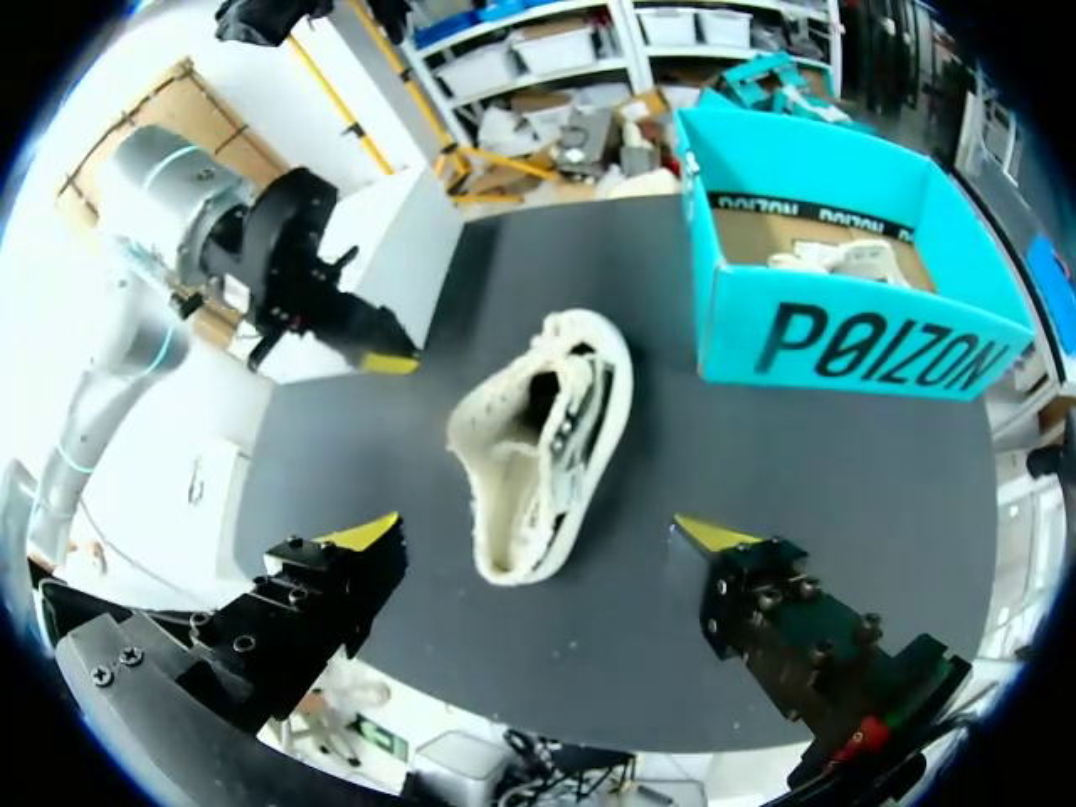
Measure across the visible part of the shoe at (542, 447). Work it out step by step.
Physical size ~ 13.5 cm
Opposite edges: (455, 410), (602, 473)
Size in the image = sqrt((602 - 455)**2 + (473 - 410)**2) = 160 px
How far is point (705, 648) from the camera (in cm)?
22.2
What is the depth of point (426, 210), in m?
0.46
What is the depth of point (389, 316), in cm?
23.4
